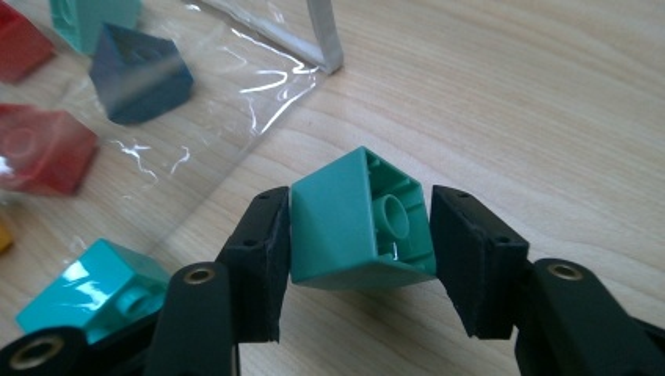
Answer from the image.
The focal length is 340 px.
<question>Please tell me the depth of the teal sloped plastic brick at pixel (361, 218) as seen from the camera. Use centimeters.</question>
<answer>The teal sloped plastic brick at pixel (361, 218) lies at roughly 7.9 cm from the camera.</answer>
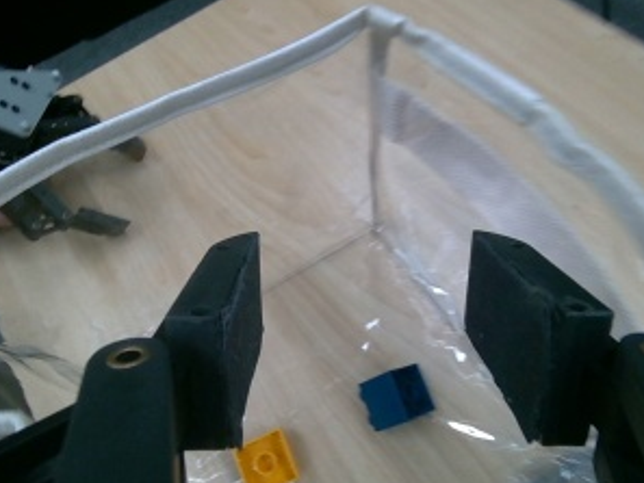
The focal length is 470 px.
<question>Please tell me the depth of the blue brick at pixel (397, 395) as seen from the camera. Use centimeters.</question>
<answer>The blue brick at pixel (397, 395) lies at roughly 28.7 cm from the camera.</answer>
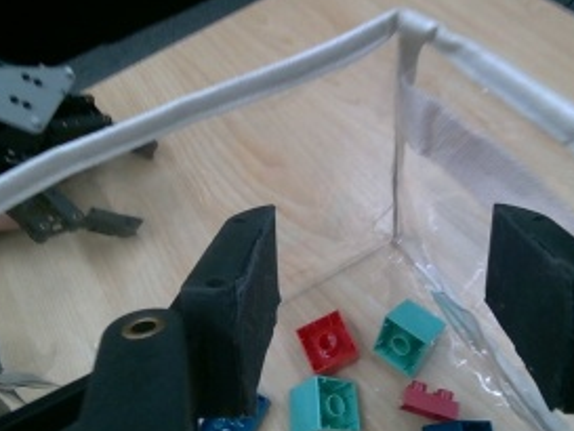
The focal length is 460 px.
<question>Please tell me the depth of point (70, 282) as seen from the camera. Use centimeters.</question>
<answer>Point (70, 282) lies at roughly 38.1 cm from the camera.</answer>
